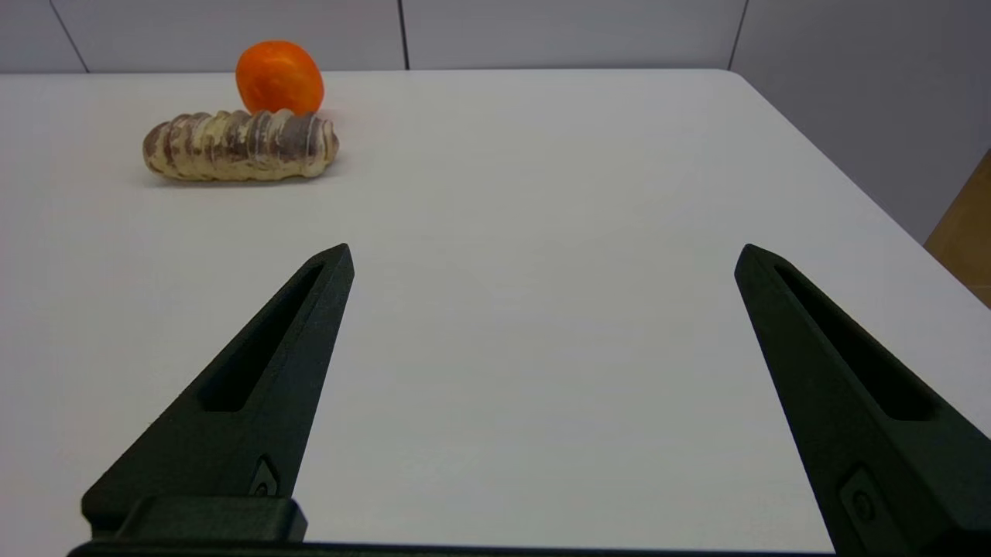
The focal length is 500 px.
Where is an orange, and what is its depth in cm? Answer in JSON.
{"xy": [279, 75], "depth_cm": 45.8}
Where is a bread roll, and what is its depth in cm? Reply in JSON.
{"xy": [240, 145], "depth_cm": 40.7}
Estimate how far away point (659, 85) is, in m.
0.590
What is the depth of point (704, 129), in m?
0.501
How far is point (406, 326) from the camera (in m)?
0.308
